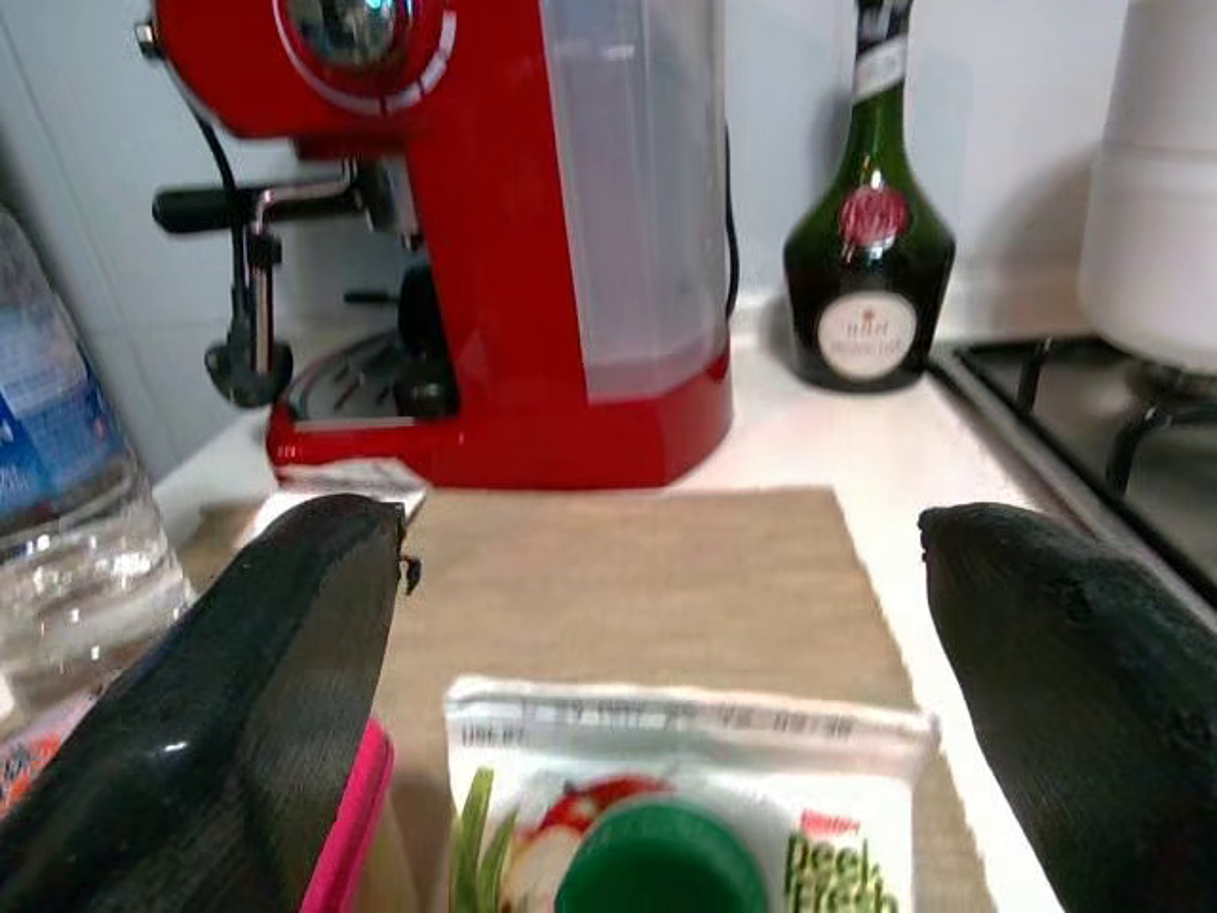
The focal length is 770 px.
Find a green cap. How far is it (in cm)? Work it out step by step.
Position in the image: (656, 864)
Edges: (575, 856), (753, 856)
Size in pixels = 753 - 575 = 178 px
True size ≈ 2.5 cm
Distance = focal length · true size / size in pixels = 770 · 2.5 / 178 = 10.8 cm
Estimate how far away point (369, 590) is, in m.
0.086
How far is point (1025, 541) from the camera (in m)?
0.082
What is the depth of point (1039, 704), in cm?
7.6
